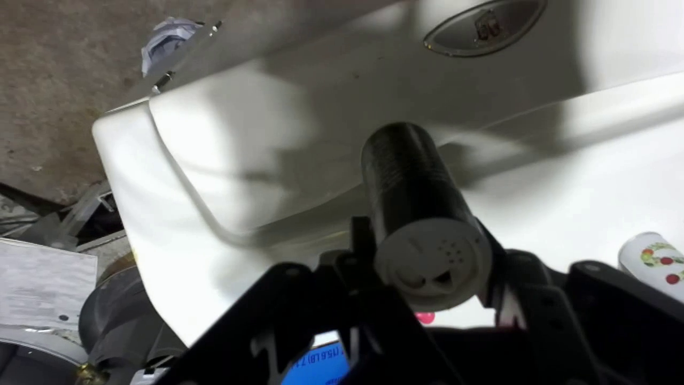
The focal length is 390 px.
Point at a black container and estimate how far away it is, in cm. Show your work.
Pixel: (403, 166)
Endpoints: (365, 190), (448, 172)
Size in the image = √((448 − 365)² + (190 − 172)²) = 85 px
True size ≈ 3.5 cm
Depth = focal length × true size ÷ size in the image = 390 × 3.5 ÷ 85 = 16.1 cm
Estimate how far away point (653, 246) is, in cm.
35.1
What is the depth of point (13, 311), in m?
1.115
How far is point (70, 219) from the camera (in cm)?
133.1
